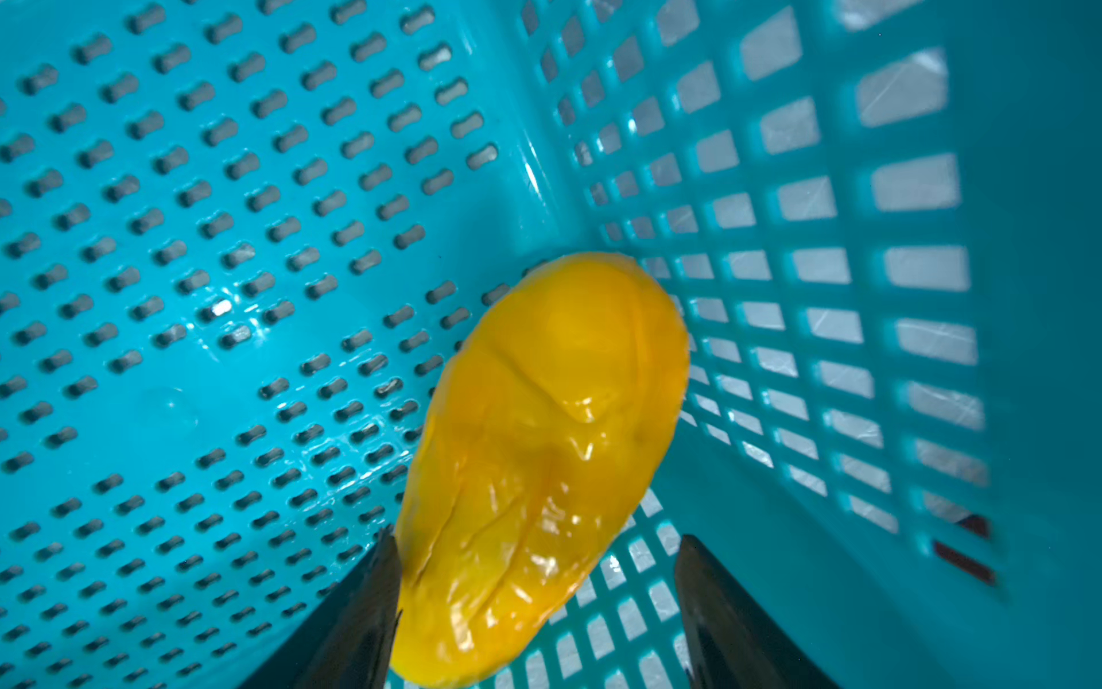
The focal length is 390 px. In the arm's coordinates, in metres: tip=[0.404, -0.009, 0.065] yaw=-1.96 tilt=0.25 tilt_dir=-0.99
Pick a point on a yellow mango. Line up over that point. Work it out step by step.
Yellow mango: at (536, 465)
Where the gripper would land: (541, 557)
Error right in the image ~ -0.002 m
Error up in the image ~ 0.025 m
Image right, in the arm's axes = (cos(yaw), sin(yaw)) = (cos(-1.96), sin(-1.96)) = (-0.379, -0.925)
Image up, in the arm's axes = (-sin(yaw), cos(yaw)) = (0.925, -0.379)
Move = error right * image right + error up * image up = -0.002 * (-0.379, -0.925) + 0.025 * (0.925, -0.379) = (0.024, -0.008) m
Goal = tip + move = (0.404, -0.009) + (0.024, -0.008) = (0.428, -0.017) m
Distance to move = sqrt(0.024**2 + (-0.008)**2) = 0.025 m
Lined up before the move (within 0.02 m)? 0.025 >= 0.02, so no
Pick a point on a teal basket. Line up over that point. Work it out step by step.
Teal basket: at (239, 239)
Where the gripper would land: (541, 557)
Error right in the image ~ -0.083 m
Error up in the image ~ 0.070 m
Image right, in the arm's axes = (cos(yaw), sin(yaw)) = (cos(-1.96), sin(-1.96)) = (-0.379, -0.925)
Image up, in the arm's axes = (-sin(yaw), cos(yaw)) = (0.925, -0.379)
Move = error right * image right + error up * image up = -0.083 * (-0.379, -0.925) + 0.070 * (0.925, -0.379) = (0.096, 0.050) m
Goal = tip + move = (0.404, -0.009) + (0.096, 0.050) = (0.500, 0.041) m
Distance to move = sqrt(0.096**2 + 0.050**2) = 0.108 m
Lined up before the move (within 0.02 m)? 0.108 >= 0.02, so no
